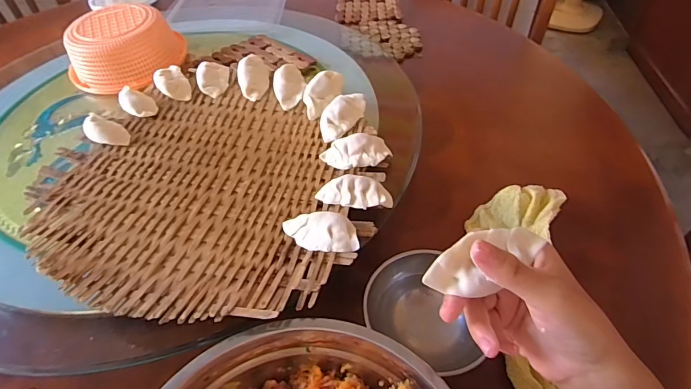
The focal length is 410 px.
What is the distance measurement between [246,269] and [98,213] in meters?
0.181

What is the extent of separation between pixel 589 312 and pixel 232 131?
0.422 metres

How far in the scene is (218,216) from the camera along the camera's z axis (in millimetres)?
409

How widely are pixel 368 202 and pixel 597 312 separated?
0.219 m

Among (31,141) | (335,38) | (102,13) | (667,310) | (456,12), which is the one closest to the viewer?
(667,310)

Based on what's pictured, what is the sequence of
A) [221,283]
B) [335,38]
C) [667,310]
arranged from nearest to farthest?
[221,283] < [667,310] < [335,38]

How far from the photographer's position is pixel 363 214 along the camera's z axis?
0.405m

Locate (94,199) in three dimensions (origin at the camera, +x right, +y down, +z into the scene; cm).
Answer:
(-26.4, 0.5, 42.8)

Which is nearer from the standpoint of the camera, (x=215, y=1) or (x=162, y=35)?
(x=162, y=35)

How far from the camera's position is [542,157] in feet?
1.757

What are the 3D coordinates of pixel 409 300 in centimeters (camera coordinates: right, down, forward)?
(5.6, 9.3, 35.5)

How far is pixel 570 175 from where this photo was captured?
0.508 metres

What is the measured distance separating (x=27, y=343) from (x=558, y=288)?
1.352 ft

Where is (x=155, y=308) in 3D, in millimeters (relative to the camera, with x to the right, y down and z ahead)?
(-147, 88, 316)

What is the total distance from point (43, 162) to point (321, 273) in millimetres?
395

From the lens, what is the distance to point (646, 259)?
431 millimetres

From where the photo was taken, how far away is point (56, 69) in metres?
0.609

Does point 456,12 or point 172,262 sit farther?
point 456,12

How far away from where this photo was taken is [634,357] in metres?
0.241

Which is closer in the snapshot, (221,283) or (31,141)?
(221,283)

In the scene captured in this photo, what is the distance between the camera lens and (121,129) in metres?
0.500

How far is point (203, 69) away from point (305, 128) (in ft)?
0.588

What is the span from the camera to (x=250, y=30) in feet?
2.269
